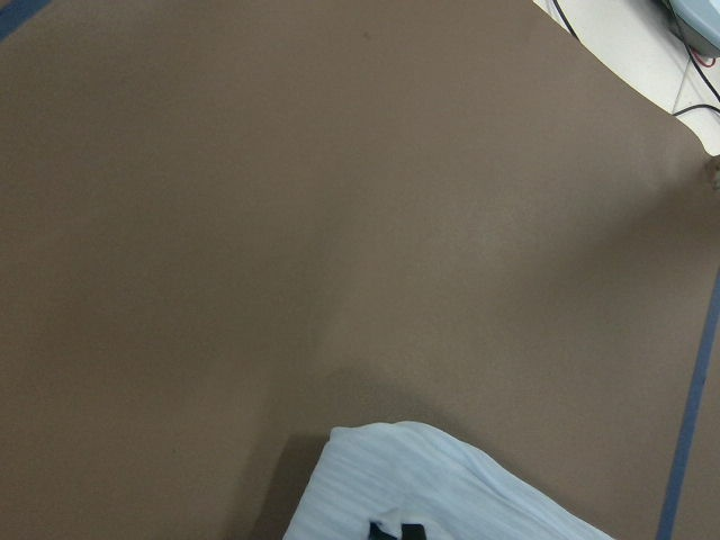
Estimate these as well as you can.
Q: Does the point at 194,50 or the point at 118,380 sit farther from the camera?
A: the point at 194,50
Q: Which of these two is further from the camera: the point at 641,70, the point at 33,340?
A: the point at 641,70
Q: Going by depth from the camera, is the point at 698,479 the nearer one relative to the point at 146,494? Write 1 for yes and 0 for no.
A: 0
Q: Find the distance between the point at 619,302 and the camera.
A: 12.2 inches
Q: distance the point at 619,302 and the point at 641,70
A: 14.5 inches
